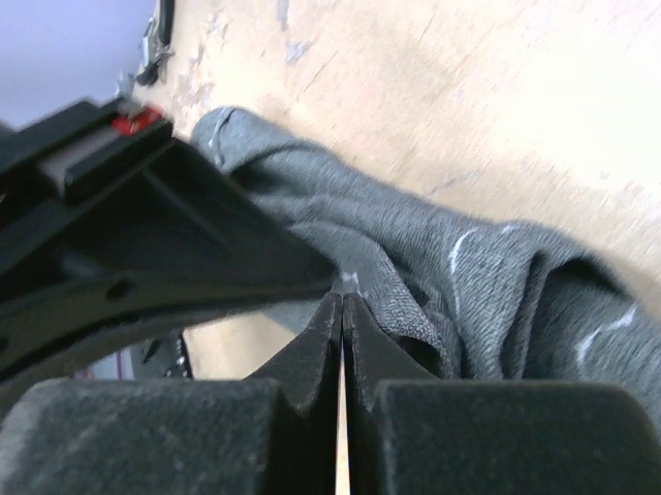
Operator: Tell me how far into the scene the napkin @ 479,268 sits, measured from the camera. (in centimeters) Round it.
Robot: Somewhere near 13 centimeters.
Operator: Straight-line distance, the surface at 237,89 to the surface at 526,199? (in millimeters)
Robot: Roughly 247 millimeters in a straight line.
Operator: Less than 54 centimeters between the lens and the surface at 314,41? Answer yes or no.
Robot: Yes
